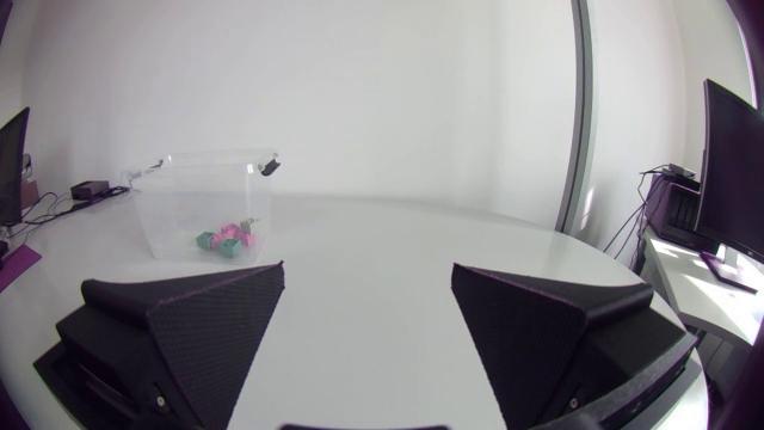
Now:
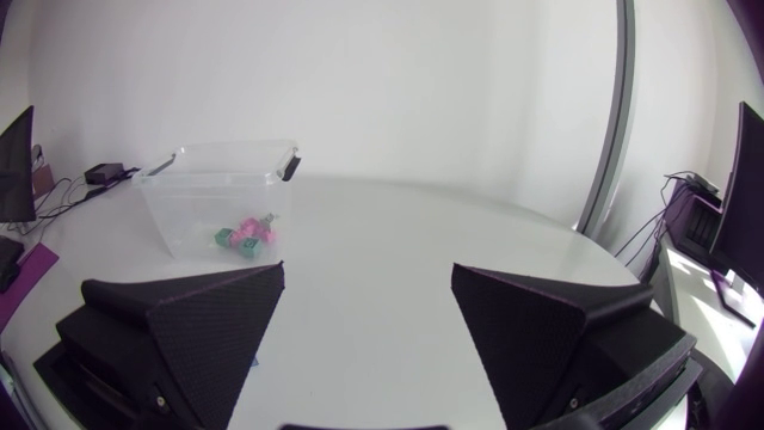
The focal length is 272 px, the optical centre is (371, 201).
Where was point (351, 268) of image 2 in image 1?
[330, 265]
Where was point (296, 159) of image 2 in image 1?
[276, 163]
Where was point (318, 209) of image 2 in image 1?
[297, 220]
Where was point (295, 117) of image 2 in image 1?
[275, 137]
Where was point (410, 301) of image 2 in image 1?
[389, 291]
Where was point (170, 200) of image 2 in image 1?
[156, 196]
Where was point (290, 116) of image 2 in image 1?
[271, 136]
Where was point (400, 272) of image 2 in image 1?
[379, 268]
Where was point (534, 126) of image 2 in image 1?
[503, 135]
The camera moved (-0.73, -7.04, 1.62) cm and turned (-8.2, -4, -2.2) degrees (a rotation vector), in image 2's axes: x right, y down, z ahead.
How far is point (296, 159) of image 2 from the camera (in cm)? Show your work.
Match in image 1: (276, 163)
Lens distortion: small
With the camera's turn undone = (276, 163) rotated by (8.2, 4, 2.2) degrees = (297, 120)
Shift in y = 120 - 159 = -39 px
Pixels from centre = 120 - 201 = -81 px
Depth = (focal length * move down - pixels from centre * move ahead) / shift = (272 * (-7.04) - (-81) * 1.62) / (-39) = (-1914.88 - (-131.22)) / (-39) = -1783.66 / (-39) = 45.7 cm
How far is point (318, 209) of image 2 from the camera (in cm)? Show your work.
Match in image 1: (297, 220)
Lens distortion: small
With the camera's turn undone = (297, 220) rotated by (8.2, 4, 2.2) degrees = (317, 179)
Shift in y = 179 - 209 = -30 px
Pixels from centre = 179 - 201 = -22 px
Depth = (focal length * move down - pixels from centre * move ahead) / shift = (272 * (-7.04) - (-22) * 1.62) / (-30) = (-1914.88 - (-35.64)) / (-30) = -1879.24 / (-30) = 62.6 cm
